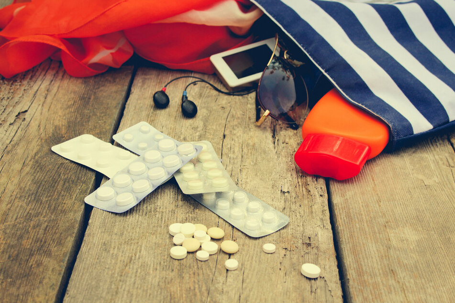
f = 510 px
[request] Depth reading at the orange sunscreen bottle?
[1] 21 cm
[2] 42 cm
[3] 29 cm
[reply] [2]
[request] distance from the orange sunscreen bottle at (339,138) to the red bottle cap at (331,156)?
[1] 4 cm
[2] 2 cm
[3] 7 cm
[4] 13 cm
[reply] [2]
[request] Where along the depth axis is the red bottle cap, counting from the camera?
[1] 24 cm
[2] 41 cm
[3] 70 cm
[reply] [2]
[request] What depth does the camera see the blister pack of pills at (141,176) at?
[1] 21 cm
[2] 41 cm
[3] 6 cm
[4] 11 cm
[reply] [2]
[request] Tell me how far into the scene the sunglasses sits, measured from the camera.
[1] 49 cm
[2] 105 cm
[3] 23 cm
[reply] [1]
